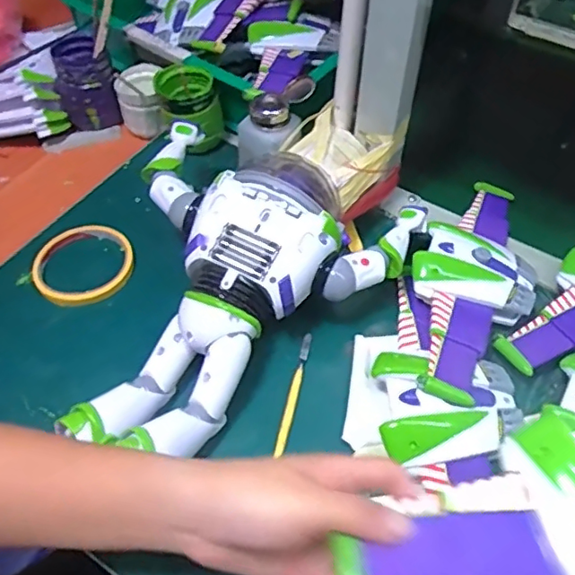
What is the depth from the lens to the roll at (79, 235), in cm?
54.0
